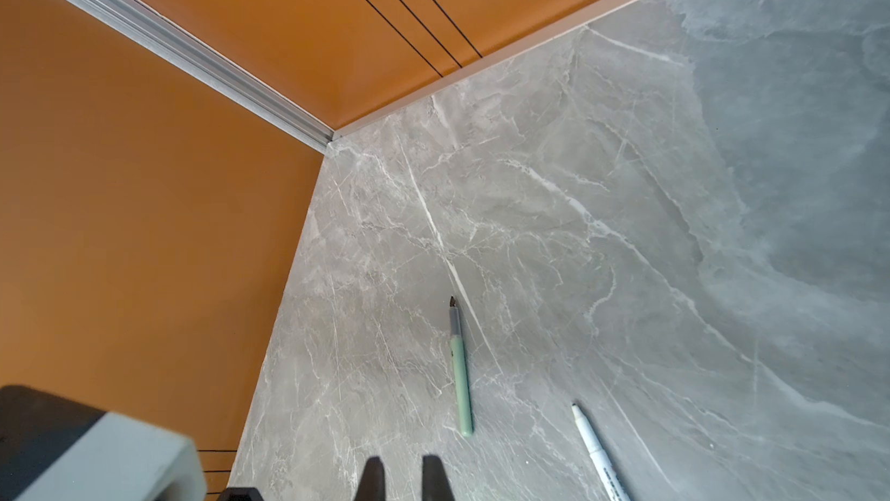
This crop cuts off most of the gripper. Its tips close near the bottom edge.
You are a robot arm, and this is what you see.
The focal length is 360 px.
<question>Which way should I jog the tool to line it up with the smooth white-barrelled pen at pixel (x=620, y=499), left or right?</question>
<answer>Right</answer>
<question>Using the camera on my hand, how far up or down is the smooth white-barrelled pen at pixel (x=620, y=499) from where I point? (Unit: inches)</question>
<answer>5.0 inches down</answer>
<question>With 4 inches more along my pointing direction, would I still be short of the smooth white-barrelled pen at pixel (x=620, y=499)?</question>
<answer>No</answer>
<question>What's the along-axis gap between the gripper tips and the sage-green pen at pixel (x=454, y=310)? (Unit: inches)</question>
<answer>9.5 inches</answer>
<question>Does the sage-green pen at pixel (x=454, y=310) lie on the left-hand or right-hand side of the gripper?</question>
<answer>Right</answer>
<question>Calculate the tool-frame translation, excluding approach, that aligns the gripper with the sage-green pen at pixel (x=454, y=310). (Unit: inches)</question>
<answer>1.8 inches right, then 4.2 inches down</answer>
